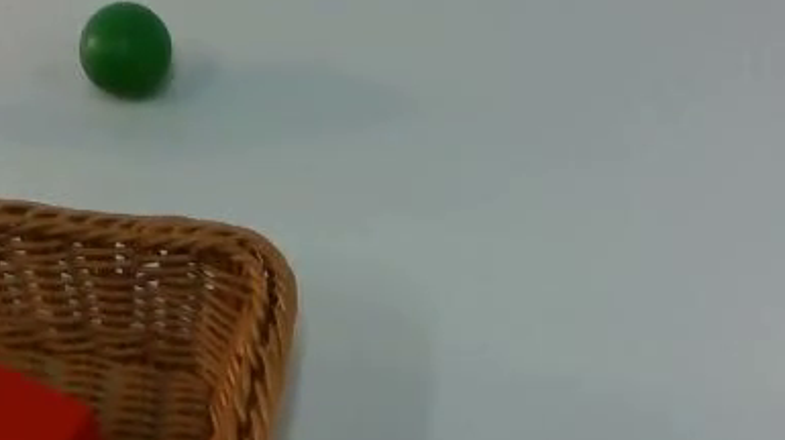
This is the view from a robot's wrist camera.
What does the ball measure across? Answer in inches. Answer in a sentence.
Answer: The real width of the ball is roughly 1.6 inches.
